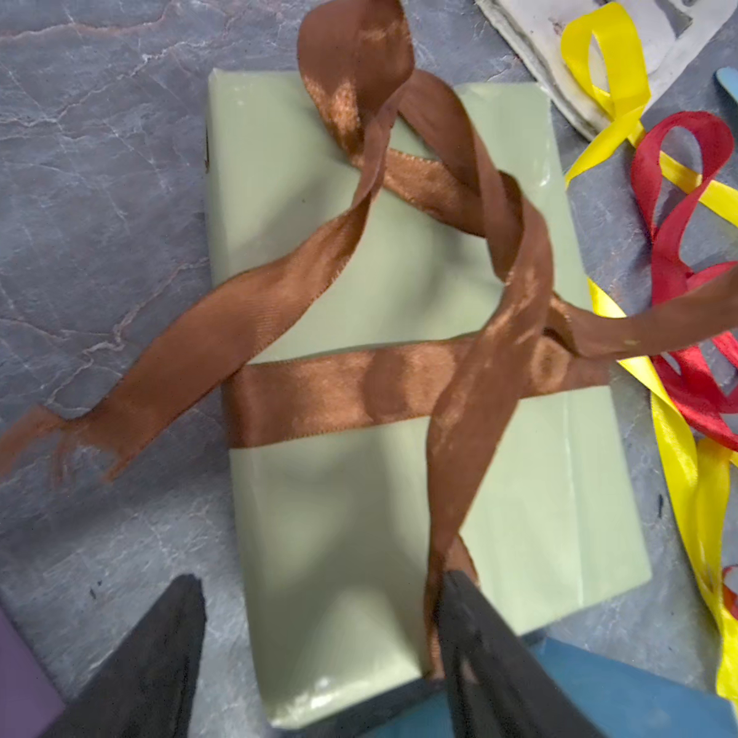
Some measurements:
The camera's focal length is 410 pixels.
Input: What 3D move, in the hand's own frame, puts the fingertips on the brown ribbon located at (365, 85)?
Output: 1.7 cm to the right, 10.2 cm up and 8.7 cm forward
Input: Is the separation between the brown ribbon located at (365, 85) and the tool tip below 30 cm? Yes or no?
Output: yes
